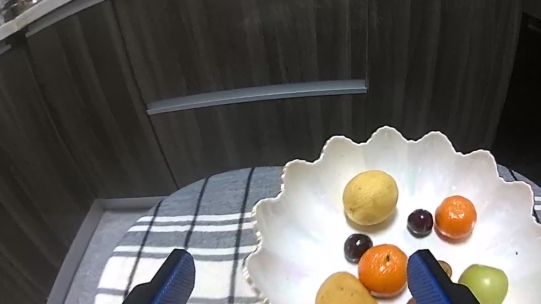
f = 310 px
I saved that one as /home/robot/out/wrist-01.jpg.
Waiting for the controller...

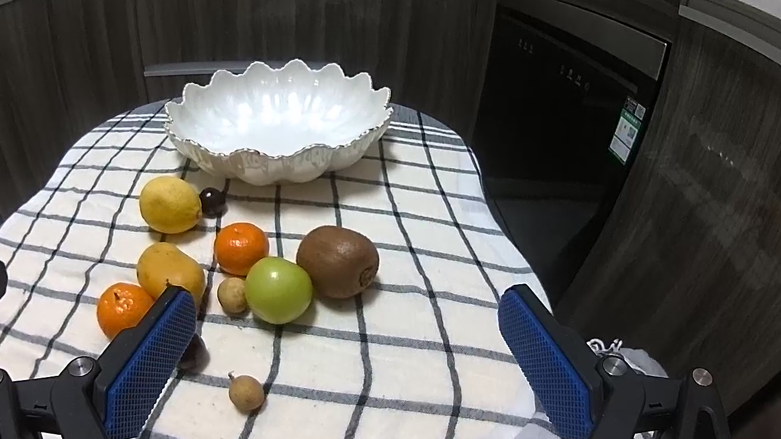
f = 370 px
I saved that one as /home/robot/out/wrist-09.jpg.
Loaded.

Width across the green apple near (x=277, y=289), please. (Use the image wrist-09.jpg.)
0.048m
